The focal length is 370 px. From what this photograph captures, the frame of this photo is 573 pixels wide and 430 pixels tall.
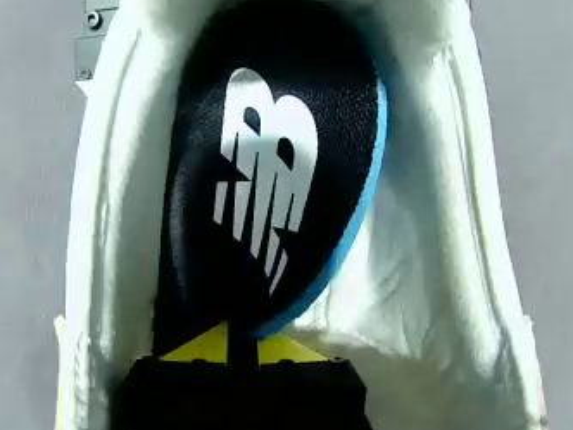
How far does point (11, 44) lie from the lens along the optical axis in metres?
0.13

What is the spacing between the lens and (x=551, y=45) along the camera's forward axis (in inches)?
6.00

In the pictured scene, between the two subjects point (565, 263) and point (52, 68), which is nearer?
point (52, 68)

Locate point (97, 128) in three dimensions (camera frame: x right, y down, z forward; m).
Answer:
(-0.037, -0.017, 0.063)

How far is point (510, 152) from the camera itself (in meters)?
0.15

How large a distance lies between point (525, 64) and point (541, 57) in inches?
0.63

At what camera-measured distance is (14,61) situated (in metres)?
0.13

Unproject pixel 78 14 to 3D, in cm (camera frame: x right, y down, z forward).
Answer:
(-9.9, -9.5, 13.5)

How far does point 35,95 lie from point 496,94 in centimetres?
22.2

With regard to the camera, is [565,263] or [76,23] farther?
[565,263]

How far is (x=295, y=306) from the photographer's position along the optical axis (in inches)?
3.95

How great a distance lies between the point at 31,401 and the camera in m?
0.14

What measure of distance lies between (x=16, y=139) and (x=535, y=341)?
0.29m

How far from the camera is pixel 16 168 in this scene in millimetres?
136

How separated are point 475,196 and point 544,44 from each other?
164mm

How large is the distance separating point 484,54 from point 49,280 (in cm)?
23.4

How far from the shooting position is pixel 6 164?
0.444 feet

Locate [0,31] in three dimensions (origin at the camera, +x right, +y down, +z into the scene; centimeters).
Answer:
(-15.1, -9.6, 13.1)

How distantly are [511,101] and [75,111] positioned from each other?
0.21 metres

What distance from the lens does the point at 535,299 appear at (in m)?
0.16
